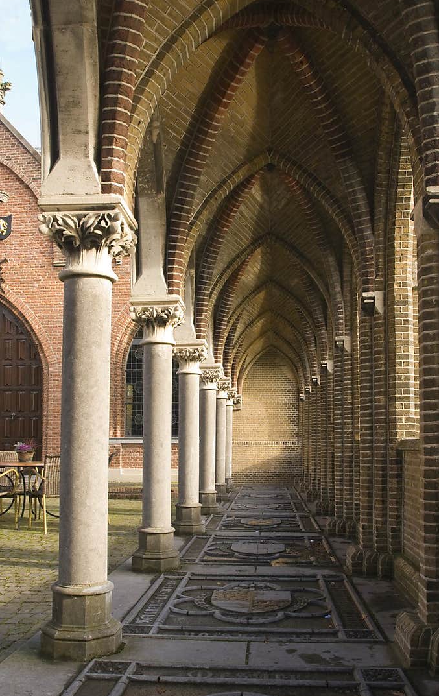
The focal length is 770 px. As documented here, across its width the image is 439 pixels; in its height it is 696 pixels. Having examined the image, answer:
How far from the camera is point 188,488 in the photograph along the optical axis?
1278cm

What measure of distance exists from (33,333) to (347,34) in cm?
1570

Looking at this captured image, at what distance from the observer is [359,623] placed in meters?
6.97

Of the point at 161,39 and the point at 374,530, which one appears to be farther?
the point at 374,530

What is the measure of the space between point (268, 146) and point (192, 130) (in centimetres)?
251

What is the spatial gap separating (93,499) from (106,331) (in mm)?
1336

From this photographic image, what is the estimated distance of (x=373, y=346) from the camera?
381 inches

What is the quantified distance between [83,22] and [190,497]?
8.52 meters

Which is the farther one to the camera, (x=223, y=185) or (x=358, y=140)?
(x=223, y=185)

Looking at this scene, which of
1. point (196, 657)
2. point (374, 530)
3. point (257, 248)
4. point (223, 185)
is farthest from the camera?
point (257, 248)

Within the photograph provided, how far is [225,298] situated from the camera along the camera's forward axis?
61.7 ft

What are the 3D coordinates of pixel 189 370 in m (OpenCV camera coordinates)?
(-0.52, 0.39, 13.14)

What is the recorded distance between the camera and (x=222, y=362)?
21.2 m

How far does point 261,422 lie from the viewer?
31.5 metres

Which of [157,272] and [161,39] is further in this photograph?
[157,272]

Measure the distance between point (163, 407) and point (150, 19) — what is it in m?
4.63

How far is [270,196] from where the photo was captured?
15.0m

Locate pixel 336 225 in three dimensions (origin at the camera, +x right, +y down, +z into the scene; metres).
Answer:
(2.08, -2.19, 13.71)

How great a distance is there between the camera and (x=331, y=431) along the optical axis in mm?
16702

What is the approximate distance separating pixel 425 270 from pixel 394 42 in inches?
82.7

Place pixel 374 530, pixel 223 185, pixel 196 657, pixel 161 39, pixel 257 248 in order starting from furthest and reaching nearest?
pixel 257 248 > pixel 223 185 > pixel 374 530 > pixel 161 39 > pixel 196 657

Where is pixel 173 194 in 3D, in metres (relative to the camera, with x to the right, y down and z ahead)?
(-0.62, -2.08, 10.39)

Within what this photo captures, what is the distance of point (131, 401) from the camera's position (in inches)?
852
